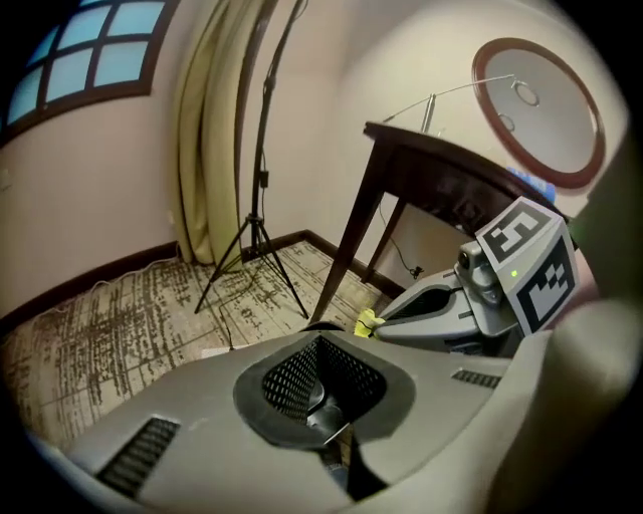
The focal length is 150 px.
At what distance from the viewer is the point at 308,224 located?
1159 millimetres

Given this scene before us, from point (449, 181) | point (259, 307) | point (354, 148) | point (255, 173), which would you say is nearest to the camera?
point (449, 181)

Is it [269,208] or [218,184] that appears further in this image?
[269,208]

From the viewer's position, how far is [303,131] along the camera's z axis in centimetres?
72.3

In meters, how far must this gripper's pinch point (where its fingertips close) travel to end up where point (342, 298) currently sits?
0.72

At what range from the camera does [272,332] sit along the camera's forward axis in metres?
0.56

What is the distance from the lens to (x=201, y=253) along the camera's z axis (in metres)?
0.69

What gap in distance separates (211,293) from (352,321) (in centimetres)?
68.9

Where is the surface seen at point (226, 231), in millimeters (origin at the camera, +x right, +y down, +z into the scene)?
(-420, -100, 629)

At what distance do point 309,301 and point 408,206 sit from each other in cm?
68.0

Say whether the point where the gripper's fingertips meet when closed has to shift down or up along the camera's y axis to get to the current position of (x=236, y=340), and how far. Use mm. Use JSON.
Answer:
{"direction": "down", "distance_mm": 283}

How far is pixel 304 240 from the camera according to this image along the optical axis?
3.972 ft

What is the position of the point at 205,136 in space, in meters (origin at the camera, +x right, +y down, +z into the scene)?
(-0.454, -0.473, 0.432)

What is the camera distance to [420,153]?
200 millimetres

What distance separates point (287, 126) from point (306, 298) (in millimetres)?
904

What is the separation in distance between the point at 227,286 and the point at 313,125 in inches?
40.04

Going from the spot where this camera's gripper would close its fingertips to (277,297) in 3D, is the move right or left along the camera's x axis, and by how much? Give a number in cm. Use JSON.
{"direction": "left", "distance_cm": 20.7}

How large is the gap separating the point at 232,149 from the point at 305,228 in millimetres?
774

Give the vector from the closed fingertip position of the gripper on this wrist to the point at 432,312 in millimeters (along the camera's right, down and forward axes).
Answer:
(96, 1, 5)

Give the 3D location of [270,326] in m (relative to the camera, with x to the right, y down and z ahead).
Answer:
(-0.198, 0.307, 0.580)

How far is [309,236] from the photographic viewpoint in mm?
1170

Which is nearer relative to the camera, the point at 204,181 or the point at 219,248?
the point at 204,181

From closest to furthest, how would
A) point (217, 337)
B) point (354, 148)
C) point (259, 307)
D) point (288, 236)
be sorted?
point (217, 337)
point (259, 307)
point (354, 148)
point (288, 236)

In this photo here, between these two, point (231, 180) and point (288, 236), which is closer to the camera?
point (231, 180)

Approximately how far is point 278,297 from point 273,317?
11.6 cm

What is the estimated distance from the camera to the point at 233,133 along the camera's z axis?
0.45 m

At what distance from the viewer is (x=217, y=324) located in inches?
20.42
